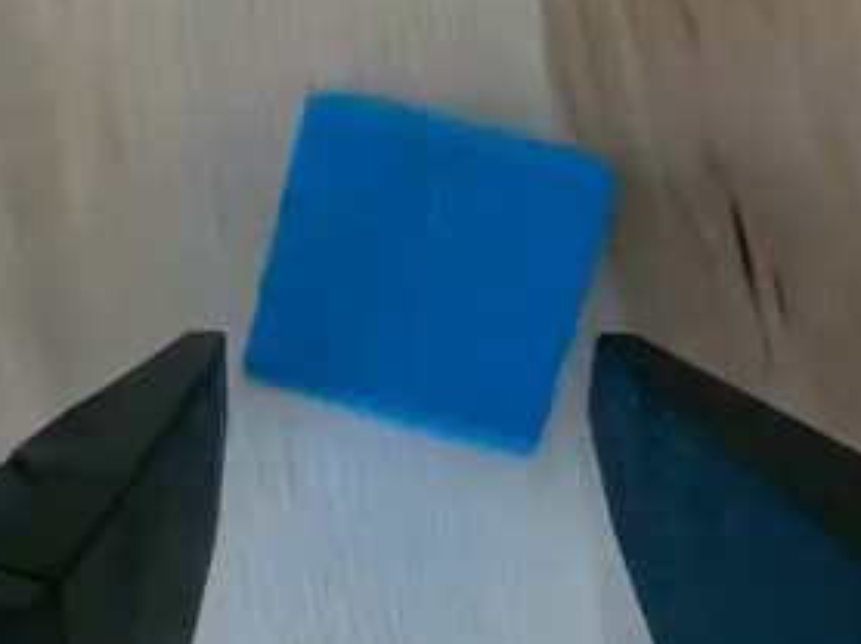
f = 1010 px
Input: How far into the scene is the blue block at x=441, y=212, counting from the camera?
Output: Maybe 11.0 centimeters.
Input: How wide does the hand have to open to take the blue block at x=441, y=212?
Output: I'd put it at 3.4 centimeters.
